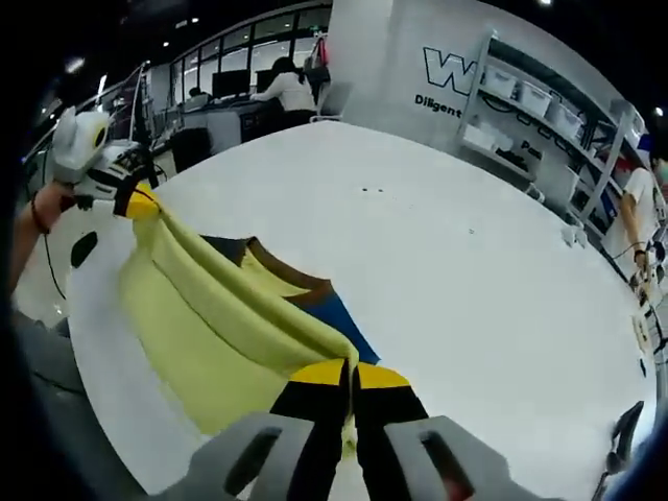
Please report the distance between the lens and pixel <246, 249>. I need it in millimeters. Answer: approx. 269mm
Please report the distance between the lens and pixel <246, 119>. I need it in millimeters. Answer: approx. 1556mm
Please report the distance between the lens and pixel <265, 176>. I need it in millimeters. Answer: approx. 428mm
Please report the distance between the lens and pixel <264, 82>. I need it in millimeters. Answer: approx. 2327mm
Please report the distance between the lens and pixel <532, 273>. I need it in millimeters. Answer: approx. 323mm
